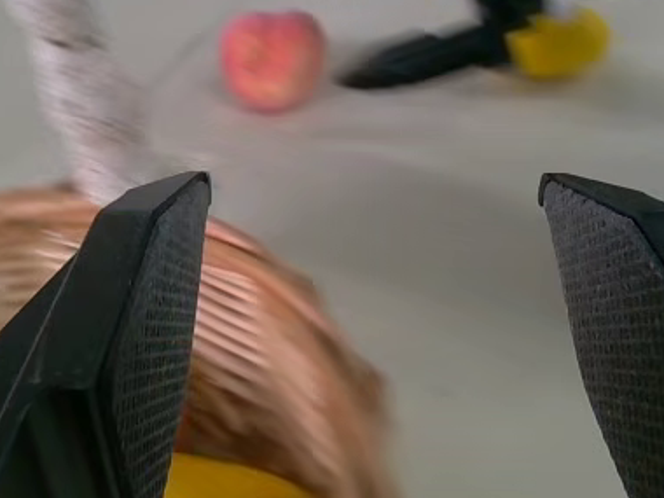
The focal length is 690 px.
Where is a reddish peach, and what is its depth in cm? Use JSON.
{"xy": [271, 53], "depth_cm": 39.9}
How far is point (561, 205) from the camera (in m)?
0.099
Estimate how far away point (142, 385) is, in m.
0.071
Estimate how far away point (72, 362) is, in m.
0.062
